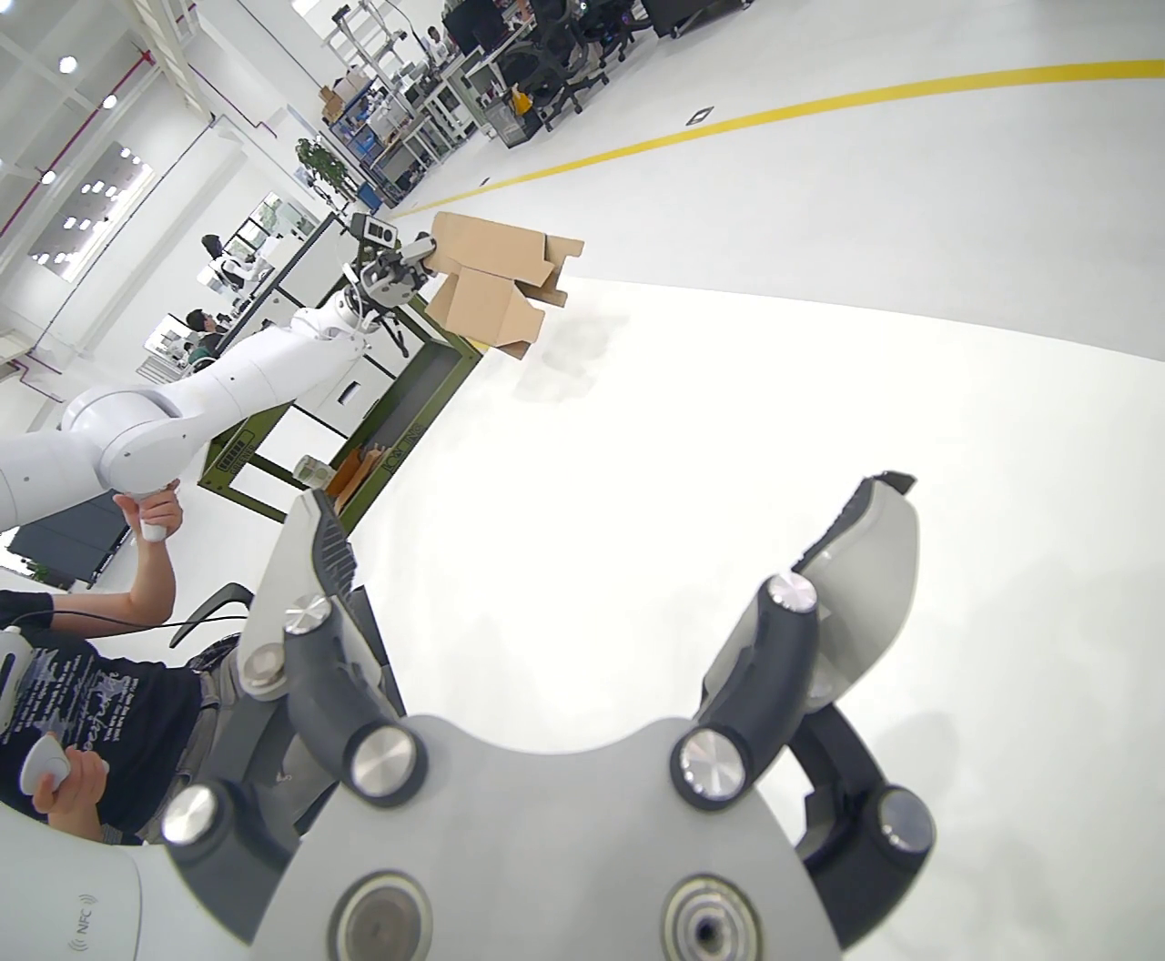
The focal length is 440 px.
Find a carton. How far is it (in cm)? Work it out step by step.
Position in the image: (499, 268)
Edges: (484, 343), (510, 225)
Apparent size = √((510 − 484)² + (343 − 225)²) = 121 px
Real size ≈ 15.8 cm
Depth = focal length × real size ÷ apparent size = 440 × 15.8 ÷ 121 = 57.5 cm
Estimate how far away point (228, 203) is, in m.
4.181
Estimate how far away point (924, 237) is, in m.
1.058
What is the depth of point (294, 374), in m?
0.655
